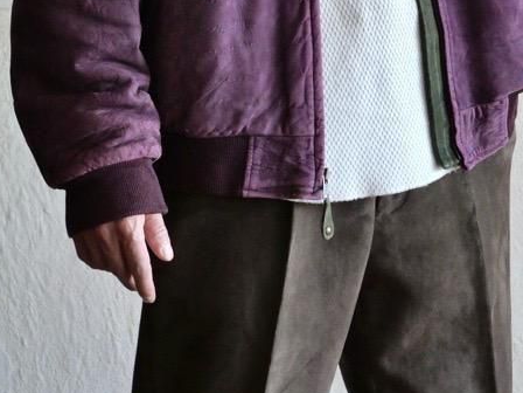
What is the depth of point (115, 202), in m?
2.691
